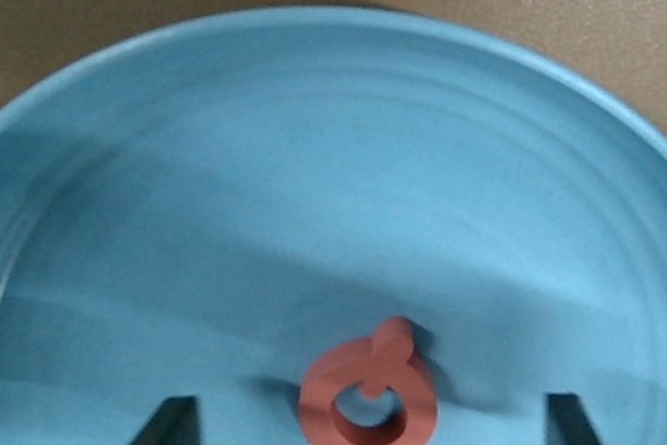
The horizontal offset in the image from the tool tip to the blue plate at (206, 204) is 4 cm left.
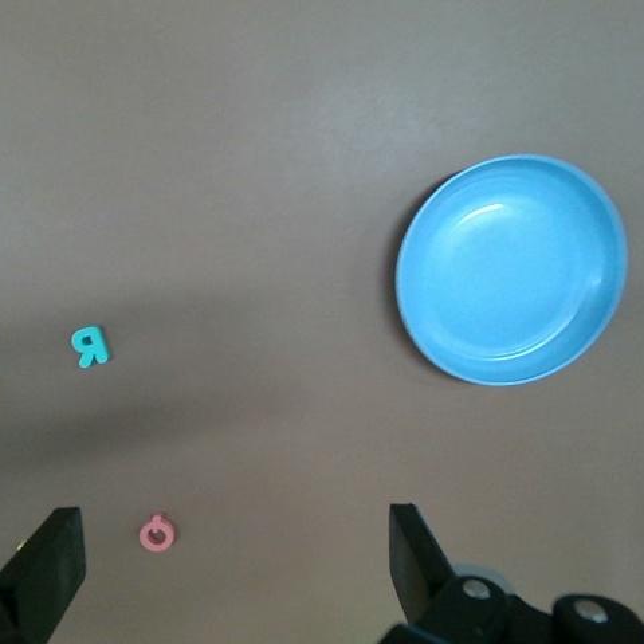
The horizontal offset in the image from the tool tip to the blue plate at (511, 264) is 23 cm right.
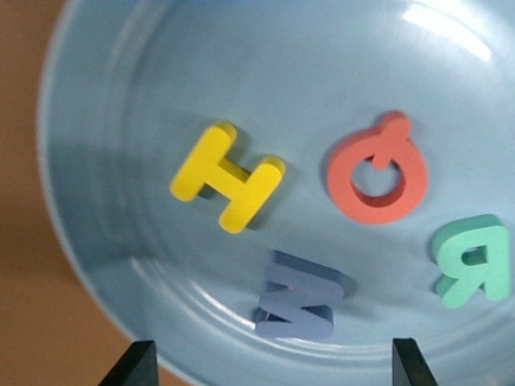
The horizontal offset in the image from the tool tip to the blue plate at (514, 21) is 7 cm right.
